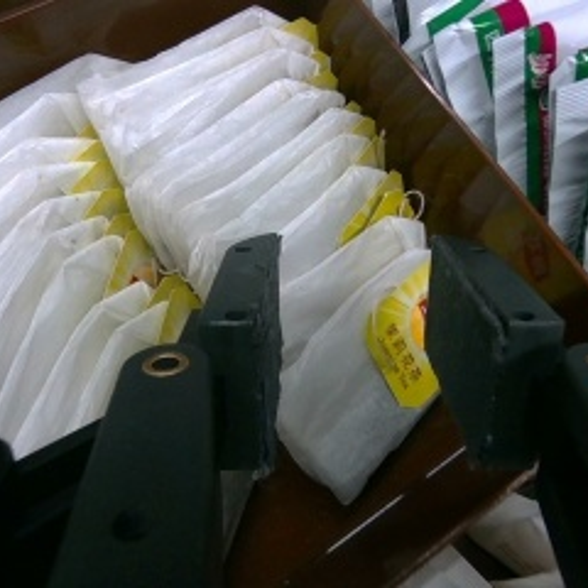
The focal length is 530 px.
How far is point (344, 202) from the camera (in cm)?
12.0
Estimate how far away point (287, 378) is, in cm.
11.1
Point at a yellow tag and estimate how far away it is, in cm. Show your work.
Pixel: (395, 327)
Opposite edges: (397, 287), (404, 404)
Size in the image = sqrt((404 - 397)**2 + (404 - 287)**2) = 117 px
True size ~ 2.6 cm
Distance = focal length * true size / size in the image = 530 * 2.6 / 117 = 11.8 cm
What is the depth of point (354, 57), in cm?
13.0
